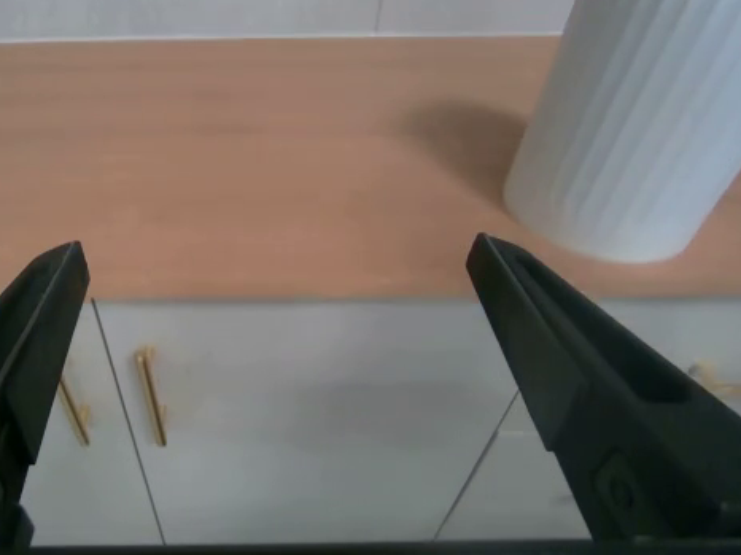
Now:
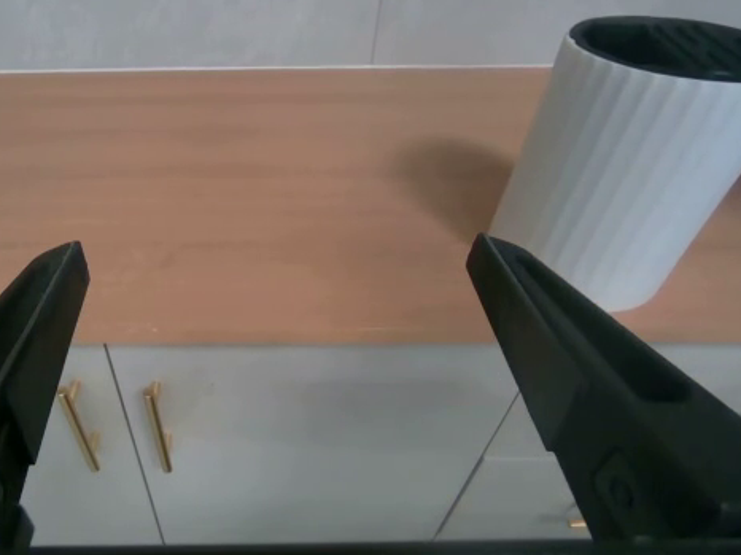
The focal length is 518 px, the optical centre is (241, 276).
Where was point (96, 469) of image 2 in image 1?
[86, 444]
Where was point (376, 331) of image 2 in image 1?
[384, 284]
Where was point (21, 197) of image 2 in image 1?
[8, 157]
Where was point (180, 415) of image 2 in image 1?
[175, 383]
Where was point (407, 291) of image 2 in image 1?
[418, 245]
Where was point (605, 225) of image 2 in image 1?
[634, 163]
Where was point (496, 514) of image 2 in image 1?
[507, 498]
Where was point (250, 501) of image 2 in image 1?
[250, 483]
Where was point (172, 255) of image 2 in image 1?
[166, 210]
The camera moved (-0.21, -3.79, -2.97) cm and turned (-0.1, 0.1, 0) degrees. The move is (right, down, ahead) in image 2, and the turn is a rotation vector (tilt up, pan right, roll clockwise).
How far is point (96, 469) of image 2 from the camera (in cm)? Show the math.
Match in image 1: (86, 444)
Lens distortion: small
Without the rotation = (86, 444) rotated by (0.1, -0.1, 0) degrees = (85, 443)
Shift in y = 443 - 469 = -26 px
Pixels from centre = 443 - 276 = 167 px
Depth = (focal length × move down - pixels from centre × move ahead) / shift = (518 × (-3.79) - 167 × (-2.97)) / (-26) = (-1963.22 - (-495.99)) / (-26) = -1467.23 / (-26) = 56.4 cm
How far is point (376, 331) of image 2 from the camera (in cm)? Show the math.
Match in image 1: (384, 284)
Lens distortion: small
Without the rotation = (384, 284) rotated by (0.1, -0.1, 0) degrees = (383, 283)
Shift in y = 283 - 331 = -48 px
Pixels from centre = 283 - 276 = 7 px
Depth = (focal length × move down - pixels from centre × move ahead) / shift = (518 × (-3.79) - 7 × (-2.97)) / (-48) = (-1963.22 - (-20.79)) / (-48) = -1942.43 / (-48) = 40.5 cm
